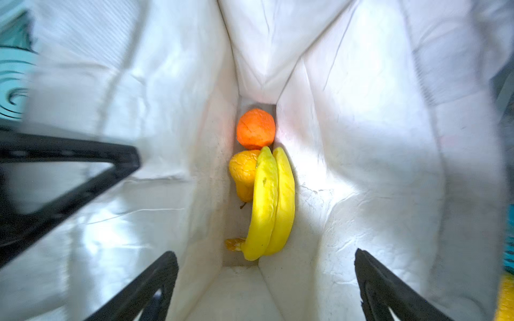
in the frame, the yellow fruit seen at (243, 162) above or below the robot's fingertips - above
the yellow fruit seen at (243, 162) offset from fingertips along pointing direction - 8 in
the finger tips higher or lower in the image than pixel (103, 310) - higher
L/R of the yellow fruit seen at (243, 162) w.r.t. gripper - left
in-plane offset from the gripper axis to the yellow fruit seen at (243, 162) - 1 in to the left / 2 in down
